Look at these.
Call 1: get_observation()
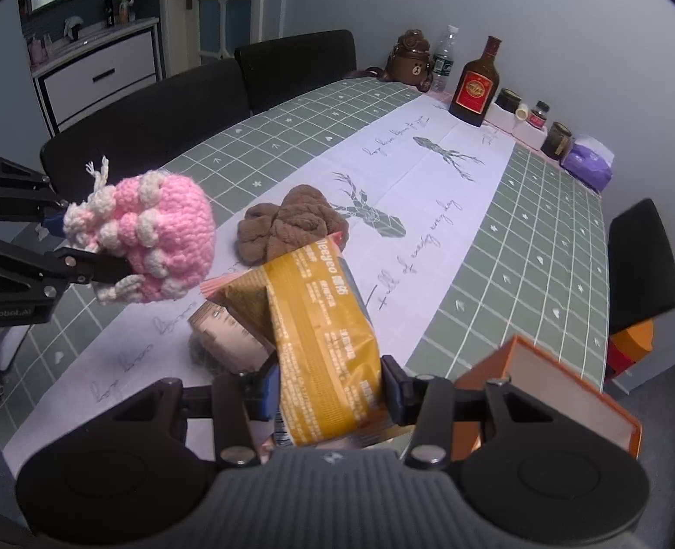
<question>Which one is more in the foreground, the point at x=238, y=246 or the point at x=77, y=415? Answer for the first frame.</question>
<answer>point at x=77, y=415</answer>
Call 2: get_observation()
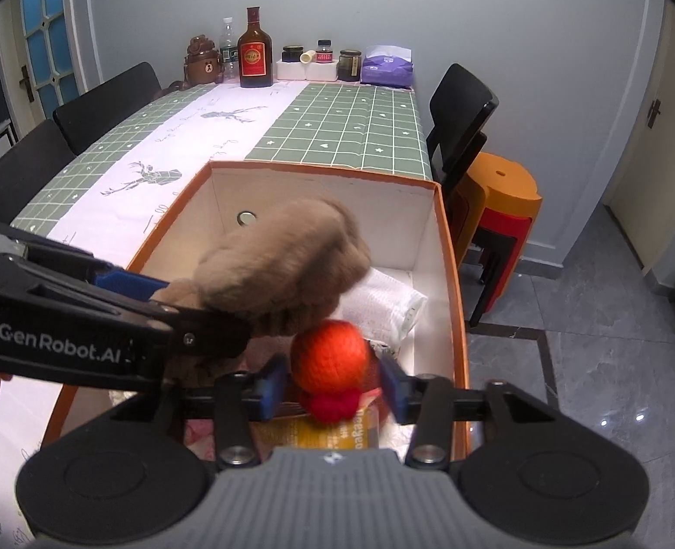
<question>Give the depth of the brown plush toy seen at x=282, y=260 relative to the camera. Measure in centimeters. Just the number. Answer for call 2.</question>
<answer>13</answer>
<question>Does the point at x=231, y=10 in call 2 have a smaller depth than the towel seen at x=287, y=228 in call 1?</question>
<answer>no</answer>
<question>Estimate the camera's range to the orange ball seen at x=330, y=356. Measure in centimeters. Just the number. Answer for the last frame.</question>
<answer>13</answer>
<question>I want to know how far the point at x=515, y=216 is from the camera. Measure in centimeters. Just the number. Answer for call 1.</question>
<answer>53</answer>
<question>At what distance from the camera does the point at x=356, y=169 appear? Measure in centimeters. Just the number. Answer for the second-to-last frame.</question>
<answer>53</answer>
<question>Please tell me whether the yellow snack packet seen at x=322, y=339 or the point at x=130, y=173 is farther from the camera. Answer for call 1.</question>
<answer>point at x=130, y=173</answer>
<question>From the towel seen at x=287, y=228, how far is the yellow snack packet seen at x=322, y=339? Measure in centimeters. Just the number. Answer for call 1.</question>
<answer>25</answer>
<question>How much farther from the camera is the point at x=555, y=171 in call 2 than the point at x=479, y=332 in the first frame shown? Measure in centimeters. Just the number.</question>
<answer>63</answer>
